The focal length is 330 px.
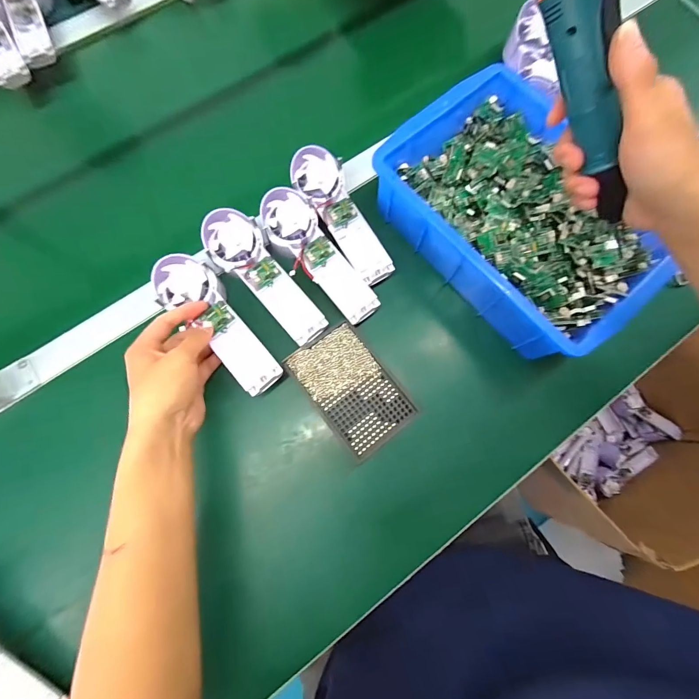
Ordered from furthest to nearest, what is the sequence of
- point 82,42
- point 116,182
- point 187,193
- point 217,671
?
point 187,193 → point 116,182 → point 82,42 → point 217,671

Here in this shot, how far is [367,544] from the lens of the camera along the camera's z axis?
0.415 m

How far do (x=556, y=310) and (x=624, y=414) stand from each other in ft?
2.868

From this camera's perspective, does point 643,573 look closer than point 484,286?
No

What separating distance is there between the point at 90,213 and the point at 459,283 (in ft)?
2.099

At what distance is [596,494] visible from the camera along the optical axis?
36.01 inches

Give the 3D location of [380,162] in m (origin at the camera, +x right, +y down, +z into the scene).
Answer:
(0.032, -0.198, 0.353)

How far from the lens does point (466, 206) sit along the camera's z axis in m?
0.407

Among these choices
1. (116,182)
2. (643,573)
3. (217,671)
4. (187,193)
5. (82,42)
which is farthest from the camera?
(643,573)

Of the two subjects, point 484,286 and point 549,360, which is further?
point 549,360

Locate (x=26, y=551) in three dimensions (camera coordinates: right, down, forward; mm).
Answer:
(-370, 230, 383)

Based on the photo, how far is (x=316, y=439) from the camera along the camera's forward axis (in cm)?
44.9

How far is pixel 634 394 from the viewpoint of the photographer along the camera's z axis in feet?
3.100

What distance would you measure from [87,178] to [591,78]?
71.2 centimetres

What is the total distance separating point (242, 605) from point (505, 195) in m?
0.549

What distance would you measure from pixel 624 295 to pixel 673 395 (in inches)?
32.19

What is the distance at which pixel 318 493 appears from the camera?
1.418ft

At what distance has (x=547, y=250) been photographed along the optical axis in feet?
1.202

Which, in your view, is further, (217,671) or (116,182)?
(116,182)

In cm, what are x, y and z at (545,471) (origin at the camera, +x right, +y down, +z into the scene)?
(41.2, 25.7, 70.5)

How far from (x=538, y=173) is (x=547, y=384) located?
0.244 meters

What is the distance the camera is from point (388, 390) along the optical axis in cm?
37.3

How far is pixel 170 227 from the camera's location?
0.676 meters
